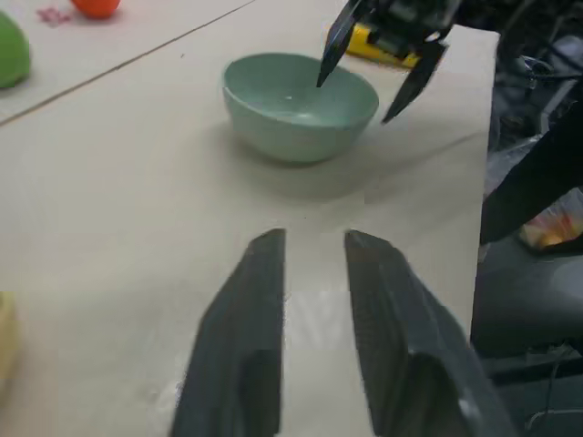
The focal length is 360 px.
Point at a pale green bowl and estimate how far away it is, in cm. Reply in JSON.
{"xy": [266, 118], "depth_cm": 25.8}
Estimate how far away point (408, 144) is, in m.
0.341
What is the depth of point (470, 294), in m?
0.235
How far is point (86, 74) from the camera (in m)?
0.362
